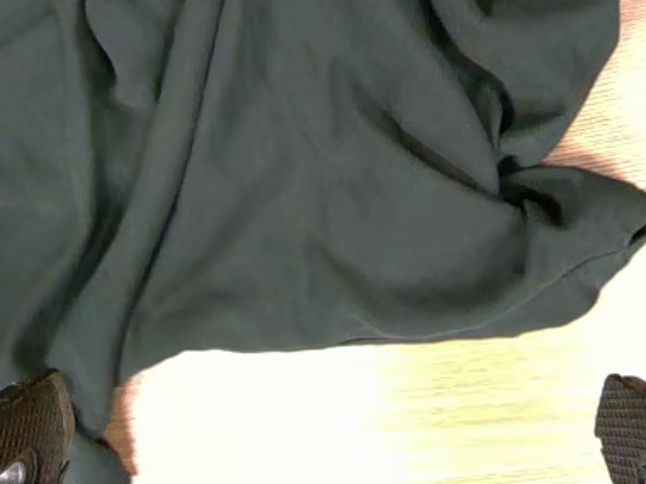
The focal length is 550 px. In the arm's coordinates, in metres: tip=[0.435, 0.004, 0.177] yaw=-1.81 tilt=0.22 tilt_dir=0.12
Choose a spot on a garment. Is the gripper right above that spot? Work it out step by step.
Garment: pixel (192, 111)
Where the gripper would land: (376, 185)
Gap right in the picture ≈ -0.093 m
Gap up in the picture ≈ 0.036 m
Picture right, in the arm's axes = (cos(yaw), sin(yaw)) = (cos(-1.81), sin(-1.81)) = (-0.237, -0.972)
Picture up, in the arm's axes = (-sin(yaw), cos(yaw)) = (0.972, -0.237)
Move = gap right × picture right + gap up × picture up = -0.093 × (-0.237, -0.972) + 0.036 × (0.972, -0.237) = (0.057, 0.082) m
Target = tip + move = (0.435, 0.004) + (0.057, 0.082) = (0.492, 0.086) m
Distance to move = √(0.057² + 0.082²) = 0.100 m
Lined up (within 0.02 m)? 0.100 ≥ 0.02, so no
